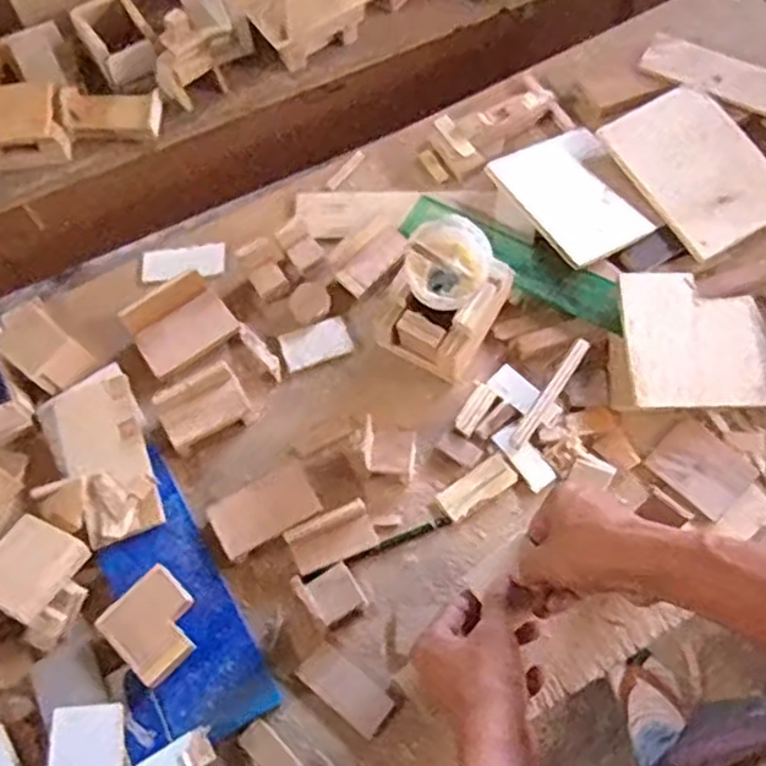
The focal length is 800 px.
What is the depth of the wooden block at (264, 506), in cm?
64.3
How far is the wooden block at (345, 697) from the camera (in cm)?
61.9
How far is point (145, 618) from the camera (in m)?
0.60
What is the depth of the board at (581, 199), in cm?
74.9
